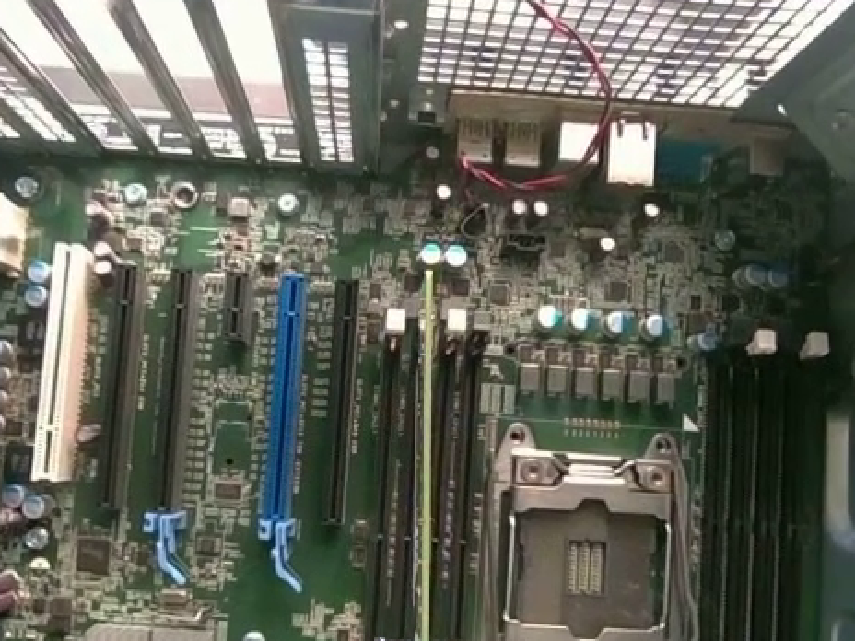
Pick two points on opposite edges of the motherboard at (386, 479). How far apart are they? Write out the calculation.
Physical size ≈ 28.7 cm
Edges: (5, 488), (778, 471)
Size in pixels = √((778 − 5)² + (488 − 471)²) = 773 px
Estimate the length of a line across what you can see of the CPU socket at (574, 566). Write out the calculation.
Physical size ≈ 7.7 cm
Edges: (484, 562), (690, 572)
Size in pixels = √((690 − 484)² + (572 − 562)²) = 206 px
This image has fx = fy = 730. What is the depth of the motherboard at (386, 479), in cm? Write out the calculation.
Distance from the camera = focal length × physical size ÷ size in pixels = 730 × 28.7 ÷ 773 = 27.1 cm
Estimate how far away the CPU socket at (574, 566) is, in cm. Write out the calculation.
Distance from the camera = focal length × physical size ÷ size in pixels = 730 × 7.7 ÷ 206 = 27.3 cm
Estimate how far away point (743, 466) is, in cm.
27.3
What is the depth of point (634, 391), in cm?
27.3
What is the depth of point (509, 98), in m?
0.249
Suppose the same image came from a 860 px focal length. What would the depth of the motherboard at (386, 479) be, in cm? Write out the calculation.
Distance from the camera = focal length × physical size ÷ size in pixels = 860 × 28.7 ÷ 773 = 31.9 cm
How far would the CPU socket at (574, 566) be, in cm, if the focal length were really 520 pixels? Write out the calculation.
Distance from the camera = focal length × physical size ÷ size in pixels = 520 × 7.7 ÷ 206 = 19.4 cm
